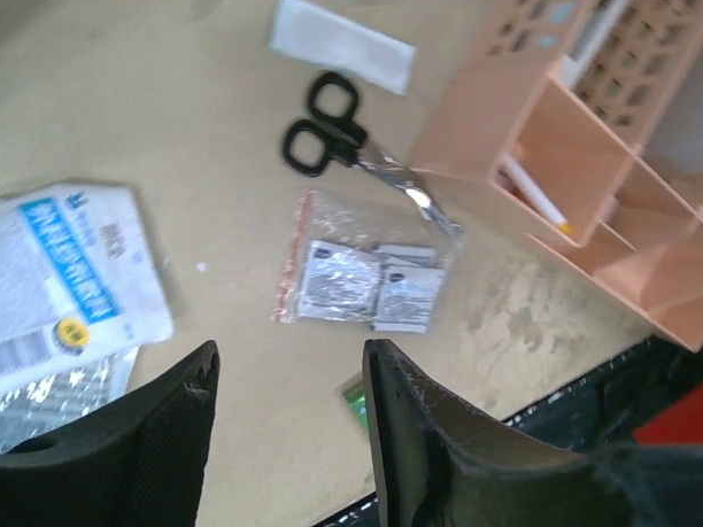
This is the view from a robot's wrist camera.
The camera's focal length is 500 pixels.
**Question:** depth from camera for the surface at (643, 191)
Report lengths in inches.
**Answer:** Close to 13.1 inches.

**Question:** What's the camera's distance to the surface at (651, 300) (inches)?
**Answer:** Around 16.3 inches.

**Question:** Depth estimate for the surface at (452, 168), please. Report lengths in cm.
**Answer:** 28.9 centimeters from the camera.

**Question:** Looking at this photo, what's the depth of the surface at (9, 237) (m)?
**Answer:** I'd say 0.233 meters.

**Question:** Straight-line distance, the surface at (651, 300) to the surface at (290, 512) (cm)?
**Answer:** It's about 33.7 centimeters.

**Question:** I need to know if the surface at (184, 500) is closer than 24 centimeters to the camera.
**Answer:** yes

